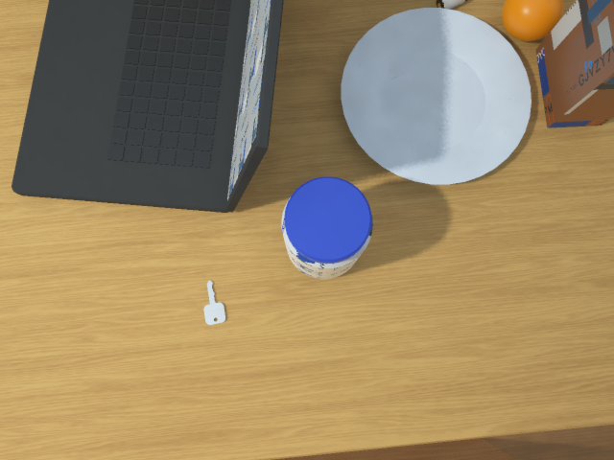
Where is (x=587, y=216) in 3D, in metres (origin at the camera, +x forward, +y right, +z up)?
(0.553, 0.306, 0.015)

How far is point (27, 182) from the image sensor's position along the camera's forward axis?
0.547 meters

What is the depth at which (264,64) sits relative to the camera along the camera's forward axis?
35.3 centimetres

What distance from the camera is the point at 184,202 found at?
543 mm

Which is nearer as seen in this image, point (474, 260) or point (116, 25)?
point (474, 260)

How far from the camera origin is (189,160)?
551mm

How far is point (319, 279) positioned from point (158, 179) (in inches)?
8.04

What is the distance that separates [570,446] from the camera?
1.331m

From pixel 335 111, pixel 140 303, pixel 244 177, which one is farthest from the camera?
pixel 335 111

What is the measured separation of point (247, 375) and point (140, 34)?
0.399 meters

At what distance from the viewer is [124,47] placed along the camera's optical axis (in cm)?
57.8

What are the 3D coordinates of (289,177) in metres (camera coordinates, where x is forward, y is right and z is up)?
(0.561, -0.020, 0.058)

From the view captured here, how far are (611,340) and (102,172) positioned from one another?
1.862ft

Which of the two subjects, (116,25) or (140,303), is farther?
(116,25)

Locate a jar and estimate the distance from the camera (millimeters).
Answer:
[326,226], 423 millimeters

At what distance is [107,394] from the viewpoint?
0.518 m

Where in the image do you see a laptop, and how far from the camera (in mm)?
(151, 102), 565 mm

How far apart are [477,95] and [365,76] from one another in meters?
0.129

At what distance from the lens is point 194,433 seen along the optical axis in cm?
51.1
